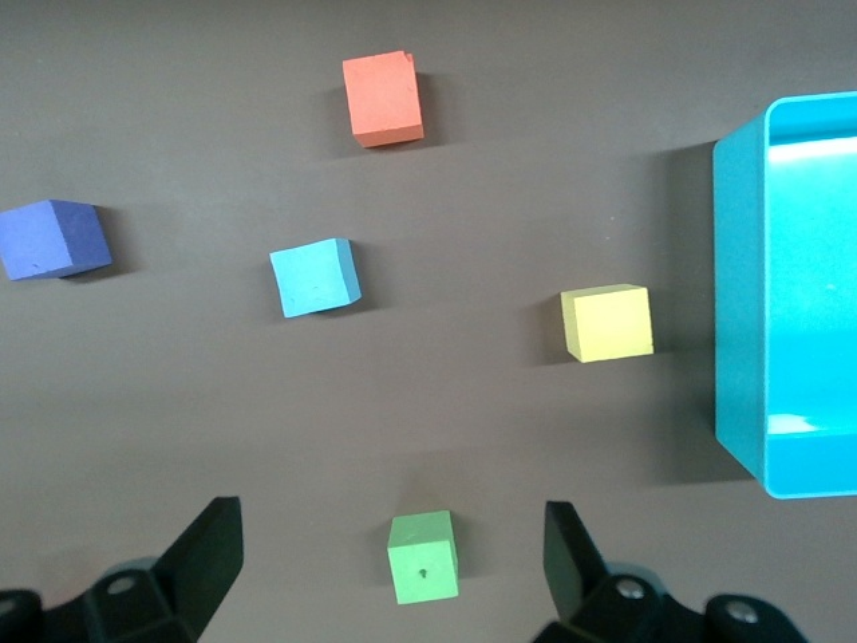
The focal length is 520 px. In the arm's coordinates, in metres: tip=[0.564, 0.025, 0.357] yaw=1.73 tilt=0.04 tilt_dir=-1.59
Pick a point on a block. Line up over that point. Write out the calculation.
Block: pixel (382, 93)
Spot straight below the gripper: (433, 343)
Error right in the picture ≈ -0.039 m
Error up in the picture ≈ 0.226 m
Picture right, in the arm's axes = (cos(yaw), sin(yaw)) = (cos(1.73), sin(1.73)) = (-0.159, 0.987)
Picture up, in the arm's axes = (-sin(yaw), cos(yaw)) = (-0.987, -0.159)
Move = error right · picture right + error up · picture up = -0.039 · (-0.159, 0.987) + 0.226 · (-0.987, -0.159) = (-0.217, -0.074) m
Goal = tip + move = (0.564, 0.025) + (-0.217, -0.074) = (0.347, -0.049) m
Distance to move = √((-0.217)² + (-0.074)²) = 0.229 m
Lined up already (within 0.02 m)? 0.229 ≥ 0.02, so no
